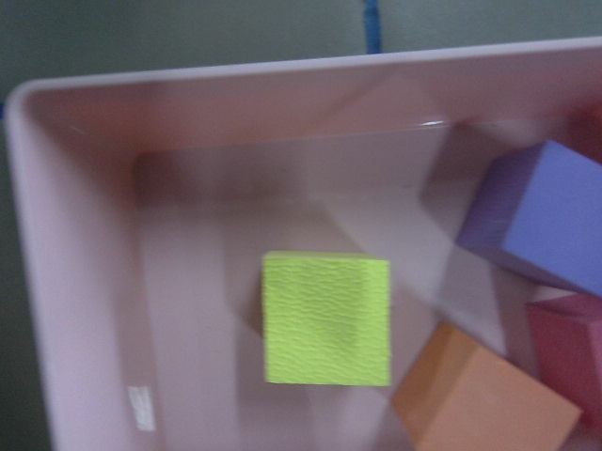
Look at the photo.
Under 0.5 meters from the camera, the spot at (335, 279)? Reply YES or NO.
YES
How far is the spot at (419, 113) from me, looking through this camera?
Looks like 0.255 meters.
